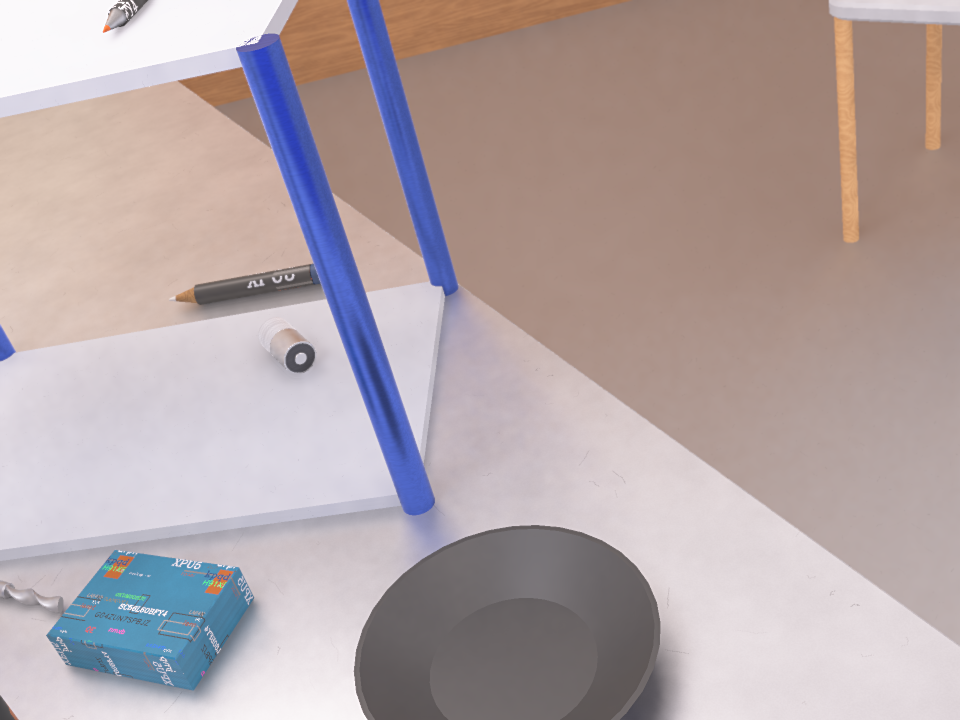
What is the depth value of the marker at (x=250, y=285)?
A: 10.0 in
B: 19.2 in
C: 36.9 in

C

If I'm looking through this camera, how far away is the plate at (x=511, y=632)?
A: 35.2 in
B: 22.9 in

B

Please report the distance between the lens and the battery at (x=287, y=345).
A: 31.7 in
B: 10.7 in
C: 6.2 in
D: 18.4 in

A

